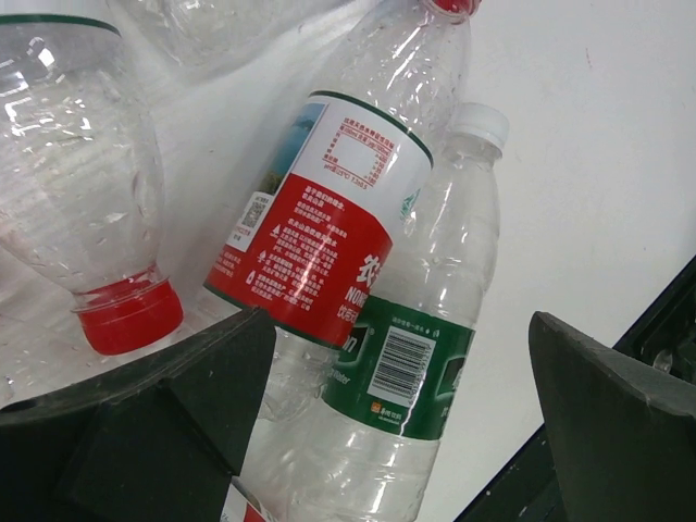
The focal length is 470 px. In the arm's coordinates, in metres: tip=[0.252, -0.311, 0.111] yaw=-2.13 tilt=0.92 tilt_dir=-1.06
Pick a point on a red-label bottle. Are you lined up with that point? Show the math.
Red-label bottle: at (321, 228)
Spot straight below the gripper: (345, 297)
Gap right in the image ~ -0.010 m
Gap up in the image ~ 0.027 m
Image right, in the arm's axes = (cos(yaw), sin(yaw)) = (cos(-2.13), sin(-2.13)) = (-0.531, -0.848)
Image up, in the arm's axes = (-sin(yaw), cos(yaw)) = (0.848, -0.531)
Move = gap right * image right + gap up * image up = -0.010 * (-0.531, -0.848) + 0.027 * (0.848, -0.531) = (0.028, -0.006) m
Goal = tip + move = (0.252, -0.311) + (0.028, -0.006) = (0.280, -0.317) m
Length of the move = sqrt(0.028**2 + (-0.006)**2) = 0.029 m
Lined up (within 0.02 m)? 0.029 >= 0.02, so no
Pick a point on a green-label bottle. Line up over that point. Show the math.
Green-label bottle: at (414, 360)
Spot straight below the gripper: (345, 297)
Gap right in the image ~ 0.035 m
Gap up in the image ~ -0.033 m
Image right, in the arm's axes = (cos(yaw), sin(yaw)) = (cos(-2.13), sin(-2.13)) = (-0.531, -0.848)
Image up, in the arm's axes = (-sin(yaw), cos(yaw)) = (0.848, -0.531)
Move = gap right * image right + gap up * image up = 0.035 * (-0.531, -0.848) + (-0.033) * (0.848, -0.531) = (-0.047, -0.012) m
Goal = tip + move = (0.252, -0.311) + (-0.047, -0.012) = (0.205, -0.323) m
Length of the move = sqrt((-0.047)**2 + (-0.012)**2) = 0.049 m
Lined up to begin with (within 0.02 m)? 0.049 >= 0.02, so no
